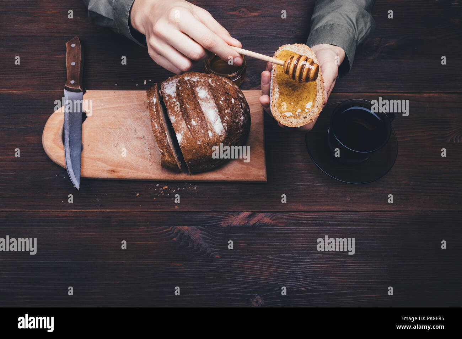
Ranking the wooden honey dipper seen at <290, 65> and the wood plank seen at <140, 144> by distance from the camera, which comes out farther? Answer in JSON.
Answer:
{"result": "wood plank"}
